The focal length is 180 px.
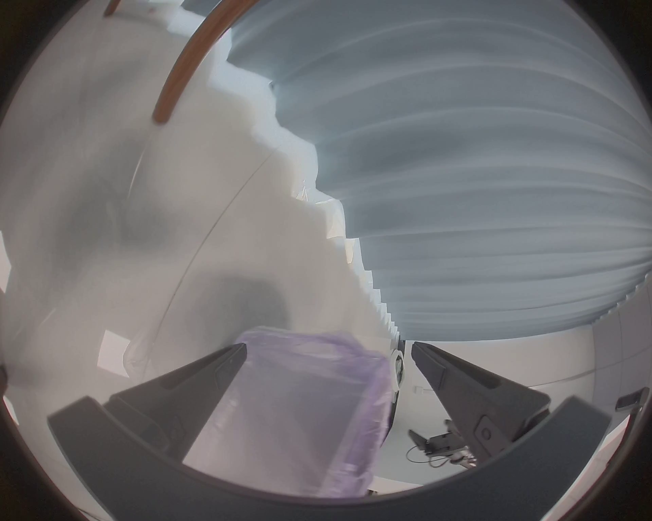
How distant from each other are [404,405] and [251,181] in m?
2.410

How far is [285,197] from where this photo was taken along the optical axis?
1.275 ft

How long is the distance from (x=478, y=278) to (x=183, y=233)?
0.964 meters

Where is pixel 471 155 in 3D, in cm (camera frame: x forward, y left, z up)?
(25.8, -29.4, 21.2)

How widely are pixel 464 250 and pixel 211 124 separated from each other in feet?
2.594

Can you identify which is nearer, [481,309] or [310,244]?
[310,244]

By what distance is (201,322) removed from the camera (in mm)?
218

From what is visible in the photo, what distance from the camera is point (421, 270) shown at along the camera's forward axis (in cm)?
70.6

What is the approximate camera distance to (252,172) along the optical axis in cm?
30.5

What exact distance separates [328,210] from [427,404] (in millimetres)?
2259

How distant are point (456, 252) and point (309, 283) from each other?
53.6 cm

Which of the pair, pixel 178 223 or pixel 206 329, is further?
pixel 206 329

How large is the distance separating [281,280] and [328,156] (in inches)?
12.70

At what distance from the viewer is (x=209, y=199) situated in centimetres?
23.2

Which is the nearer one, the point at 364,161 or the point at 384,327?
the point at 364,161

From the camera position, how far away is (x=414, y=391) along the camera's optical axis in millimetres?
1579

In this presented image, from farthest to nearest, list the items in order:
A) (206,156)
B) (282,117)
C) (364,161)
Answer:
(364,161)
(282,117)
(206,156)

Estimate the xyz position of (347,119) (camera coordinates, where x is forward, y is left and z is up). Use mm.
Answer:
(316, -47, 307)

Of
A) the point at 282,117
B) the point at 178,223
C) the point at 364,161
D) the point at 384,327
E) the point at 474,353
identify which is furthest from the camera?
the point at 474,353

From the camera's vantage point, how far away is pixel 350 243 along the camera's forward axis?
70.9 centimetres

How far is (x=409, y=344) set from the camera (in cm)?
187.8

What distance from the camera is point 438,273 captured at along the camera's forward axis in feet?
2.275

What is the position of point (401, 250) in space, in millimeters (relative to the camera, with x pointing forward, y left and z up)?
(648, -292, 40)
